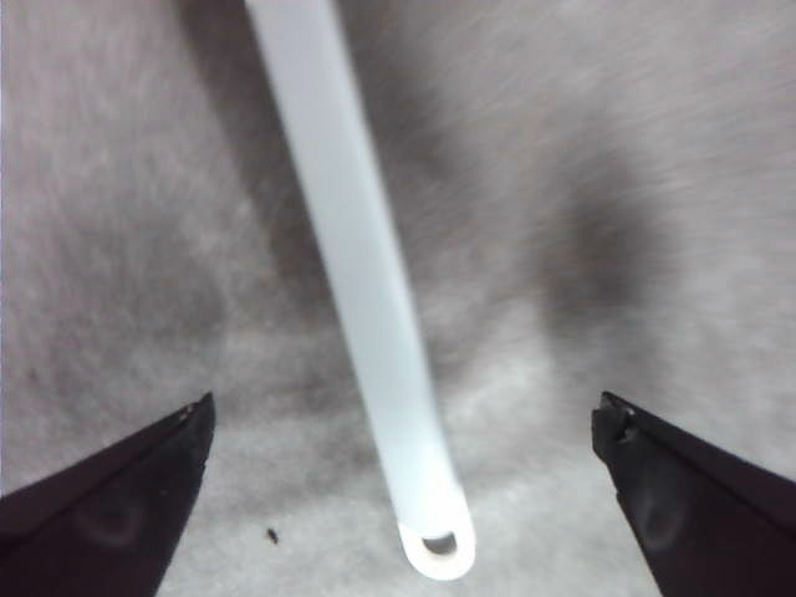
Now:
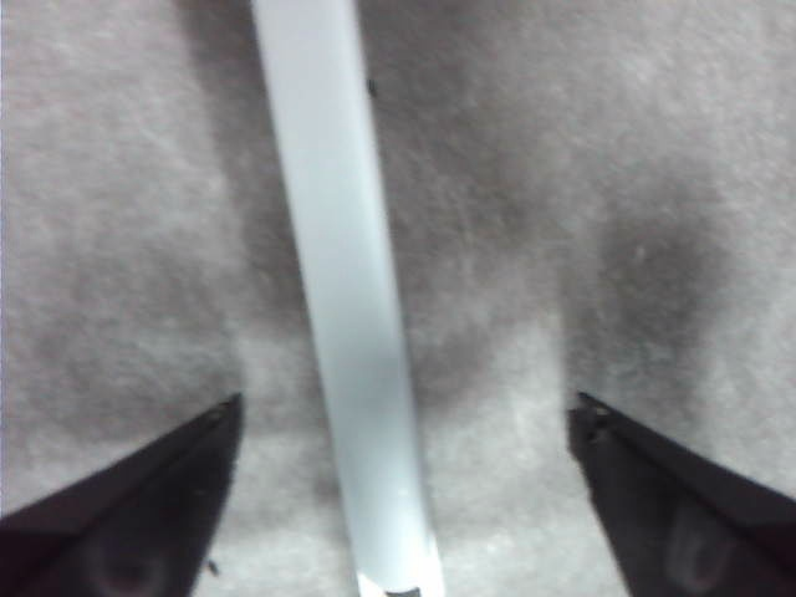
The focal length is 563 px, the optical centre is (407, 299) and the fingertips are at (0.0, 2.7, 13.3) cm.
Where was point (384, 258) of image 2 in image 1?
[394, 253]
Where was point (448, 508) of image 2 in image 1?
[470, 464]
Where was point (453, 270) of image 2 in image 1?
[452, 259]
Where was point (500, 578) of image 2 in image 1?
[521, 521]
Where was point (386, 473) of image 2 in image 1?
[416, 437]
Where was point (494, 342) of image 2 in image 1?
[492, 318]
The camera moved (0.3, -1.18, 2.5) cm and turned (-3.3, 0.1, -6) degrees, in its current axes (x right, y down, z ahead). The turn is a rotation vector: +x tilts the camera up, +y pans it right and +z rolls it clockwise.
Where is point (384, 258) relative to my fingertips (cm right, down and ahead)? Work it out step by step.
Match in image 1: (394, 253)
Lens distortion: small
With the camera's turn undone = (394, 253) rotated by (3.3, -0.1, 6) degrees = (400, 219)
Disparity in y = 219 − 258 = -39 px
Pixels from centre = 219 − 299 = -80 px
Depth = (focal length × move down − pixels from centre × move ahead) ÷ disparity = (563 × (-1.18) − (-80) × 2.5) ÷ (-39) = (-664.34 − (-200)) ÷ (-39) = -464.34 ÷ (-39) = 11.9 cm
Right of the camera = (x − centre x) × depth ÷ focal length = (384 − 407) × 11.9 ÷ 563 = -0.5 cm
Down from the camera = (y − centre y) × depth ÷ focal length = (258 − 299) × 11.9 ÷ 563 = -0.9 cm
From the fingertips = (right, down, depth) − fingertips = (-0.5, -0.9, 11.9) − (0.0, 2.7, 13.3) = (-0.5, -3.6, -1.4) cm
Between the fingers? no
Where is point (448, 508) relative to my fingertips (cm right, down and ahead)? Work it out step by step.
Match in image 1: (470, 464)
Lens distortion: small
With the camera's turn undone = (470, 464) rotated by (3.3, -0.1, 6) degrees = (452, 435)
Disparity in y = 435 − 508 = -73 px
Pixels from centre = 435 − 299 = 136 px
Depth = (focal length × move down − pixels from centre × move ahead) ÷ disparity = (563 × (-1.18) − 136 × 2.5) ÷ (-73) = (-664.34 − 340) ÷ (-73) = -1004.34 ÷ (-73) = 13.8 cm
Right of the camera = (x − centre x) × depth ÷ focal length = (448 − 407) × 13.8 ÷ 563 = 1.0 cm
Down from the camera = (y − centre y) × depth ÷ focal length = (508 − 299) × 13.8 ÷ 563 = 5.1 cm
From the fingertips = (right, down, depth) − fingertips = (1.0, 5.1, 13.8) − (0.0, 2.7, 13.3) = (1.0, 2.4, 0.5) cm
Between the fingers? no
